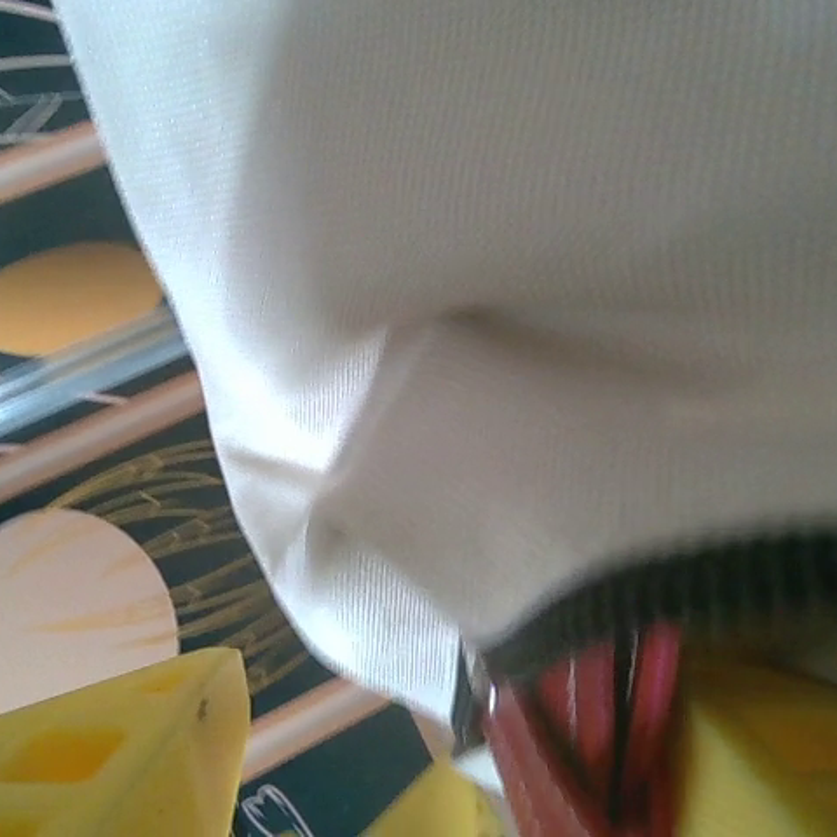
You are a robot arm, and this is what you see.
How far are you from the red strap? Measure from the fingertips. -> Estimated at 0.7 inches.
